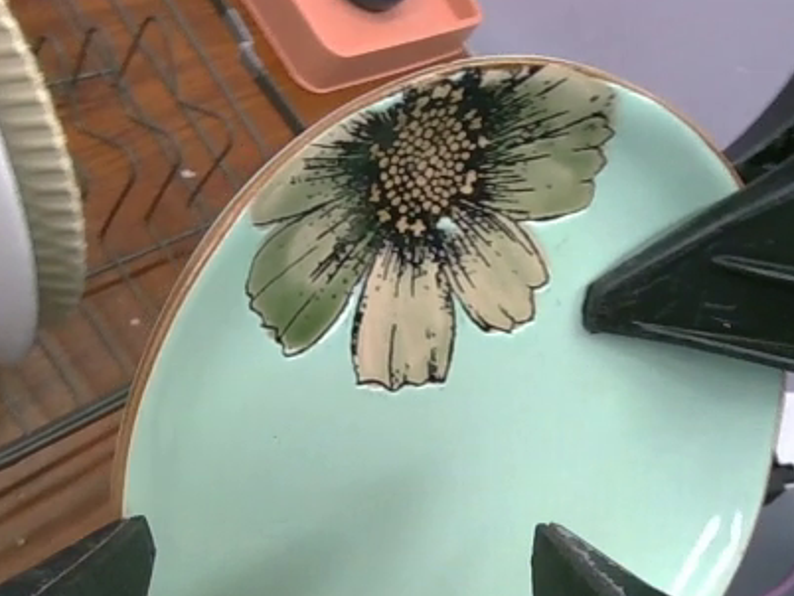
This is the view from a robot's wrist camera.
Direction to move the gripper sideways, toward the rack located at (172, 105): left.
Horizontal move in the image needed to bring the grey-green plate located at (378, 391) to the rack located at (172, 105): left.
the depth move for the grey-green plate located at (378, 391) to reach the rack located at (172, 105), relative to the camera, is farther
